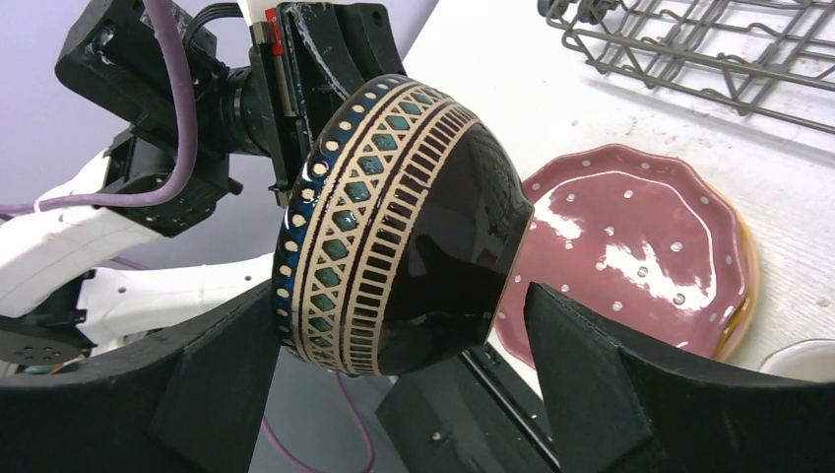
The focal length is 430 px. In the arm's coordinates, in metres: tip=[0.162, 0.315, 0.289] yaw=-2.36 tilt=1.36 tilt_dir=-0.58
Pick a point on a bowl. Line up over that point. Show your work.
Bowl: at (414, 227)
Where the gripper would land: (652, 361)
Error right in the picture ≈ 0.030 m (as if seen from straight overhead; perspective puts the point's pixel left of the landing spot)
Error up in the picture ≈ 0.004 m
Picture right, in the arm's axes = (cos(yaw), sin(yaw)) = (cos(-2.36), sin(-2.36)) = (-0.710, -0.704)
Picture up, in the arm's axes = (-sin(yaw), cos(yaw)) = (0.704, -0.710)
Move = error right · picture right + error up · picture up = 0.030 · (-0.710, -0.704) + 0.004 · (0.704, -0.710) = (-0.018, -0.024) m
Goal = tip + move = (0.162, 0.315) + (-0.018, -0.024) = (0.144, 0.291) m
Distance to move = √((-0.018)² + (-0.024)²) = 0.030 m
Lined up already (within 0.02 m)? 0.030 ≥ 0.02, so no
